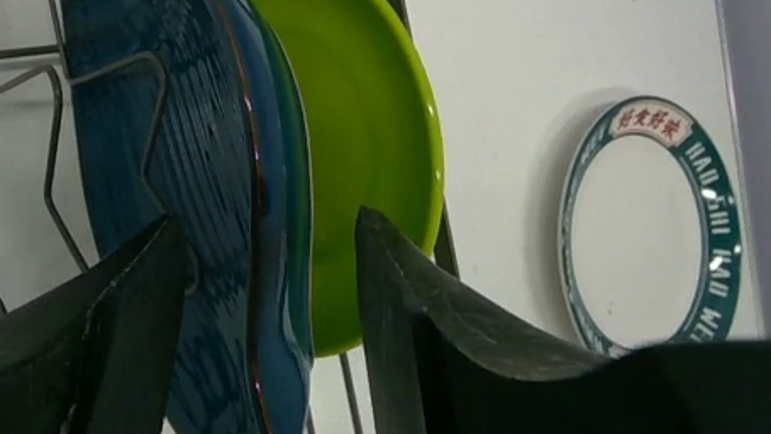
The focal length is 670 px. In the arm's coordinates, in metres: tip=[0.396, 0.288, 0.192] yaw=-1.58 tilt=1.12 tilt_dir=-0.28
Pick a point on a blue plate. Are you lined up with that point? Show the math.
Blue plate: at (236, 146)
Spot straight below the gripper: (268, 229)
Offset right in the image ≈ -0.006 m
Offset up in the image ≈ 0.019 m
Image right, in the arm's axes = (cos(yaw), sin(yaw)) = (cos(-1.58), sin(-1.58)) = (-0.009, -1.000)
Image up, in the arm's axes = (-sin(yaw), cos(yaw)) = (1.000, -0.009)
Move = offset right × image right + offset up × image up = -0.006 × (-0.009, -1.000) + 0.019 × (1.000, -0.009) = (0.019, 0.006) m
Target = tip + move = (0.396, 0.288) + (0.019, 0.006) = (0.415, 0.294) m
Distance to move = √(0.019² + 0.006²) = 0.01992 m
Lined up (within 0.02 m)? 0.01992 < 0.02, so yes
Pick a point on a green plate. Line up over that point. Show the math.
Green plate: at (368, 102)
Spot straight below the gripper: (268, 229)
Offset right in the image ≈ 0.054 m
Offset up in the image ≈ 0.042 m
Image right, in the arm's axes = (cos(yaw), sin(yaw)) = (cos(-1.58), sin(-1.58)) = (-0.009, -1.000)
Image up, in the arm's axes = (-sin(yaw), cos(yaw)) = (1.000, -0.009)
Move = offset right × image right + offset up × image up = 0.054 × (-0.009, -1.000) + 0.042 × (1.000, -0.009) = (0.042, -0.054) m
Target = tip + move = (0.396, 0.288) + (0.042, -0.054) = (0.438, 0.234) m
Distance to move = √(0.042² + (-0.054)²) = 0.068 m
Lined up before the move (within 0.02 m)? 0.068 ≥ 0.02, so no
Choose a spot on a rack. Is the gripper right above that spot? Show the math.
Rack: at (29, 65)
Spot straight below the gripper: (268, 229)
Offset right in the image ≈ -0.037 m
Offset up in the image ≈ 0.074 m
Image right, in the arm's axes = (cos(yaw), sin(yaw)) = (cos(-1.58), sin(-1.58)) = (-0.009, -1.000)
Image up, in the arm's axes = (-sin(yaw), cos(yaw)) = (1.000, -0.009)
Move = offset right × image right + offset up × image up = -0.037 × (-0.009, -1.000) + 0.074 × (1.000, -0.009) = (0.074, 0.036) m
Target = tip + move = (0.396, 0.288) + (0.074, 0.036) = (0.470, 0.324) m
Distance to move = √(0.074² + 0.036²) = 0.082 m
Lined up (within 0.02 m)? 0.082 ≥ 0.02, so no
